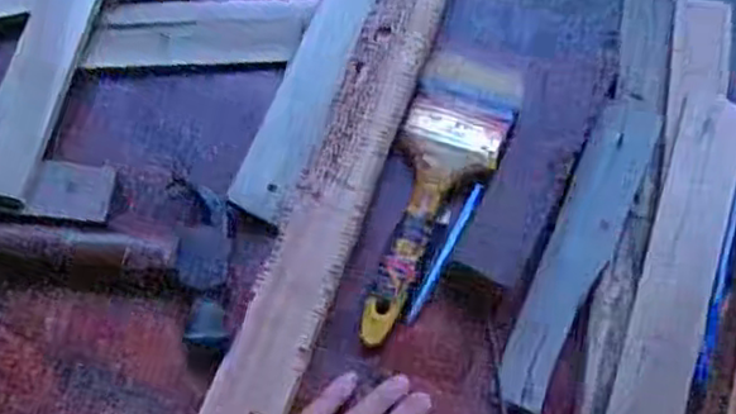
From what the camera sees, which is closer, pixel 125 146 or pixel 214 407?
pixel 214 407

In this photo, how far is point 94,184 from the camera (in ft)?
1.772

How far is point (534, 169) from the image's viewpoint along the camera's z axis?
21.22 inches

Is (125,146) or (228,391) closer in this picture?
(228,391)

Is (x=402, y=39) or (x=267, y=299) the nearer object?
(x=267, y=299)

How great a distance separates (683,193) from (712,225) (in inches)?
1.05

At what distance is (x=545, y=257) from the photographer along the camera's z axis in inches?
20.81

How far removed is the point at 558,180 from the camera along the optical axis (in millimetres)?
538

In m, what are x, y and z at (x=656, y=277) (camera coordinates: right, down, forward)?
(0.179, 0.043, 0.517)

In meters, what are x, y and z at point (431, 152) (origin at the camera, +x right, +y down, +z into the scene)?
(0.042, -0.036, 0.545)

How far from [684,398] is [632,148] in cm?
15.8

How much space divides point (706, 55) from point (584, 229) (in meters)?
0.155

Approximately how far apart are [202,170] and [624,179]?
27.8 cm

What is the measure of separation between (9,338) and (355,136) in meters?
0.253

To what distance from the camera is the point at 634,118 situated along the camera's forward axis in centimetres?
55.1

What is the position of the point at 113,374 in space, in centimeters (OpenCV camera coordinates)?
(-15.9, 10.4, 51.9)

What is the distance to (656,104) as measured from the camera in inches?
21.78

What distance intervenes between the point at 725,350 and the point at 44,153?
443 millimetres

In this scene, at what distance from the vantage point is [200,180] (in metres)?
0.548

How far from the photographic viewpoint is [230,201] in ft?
1.753

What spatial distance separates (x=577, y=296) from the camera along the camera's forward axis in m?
0.520
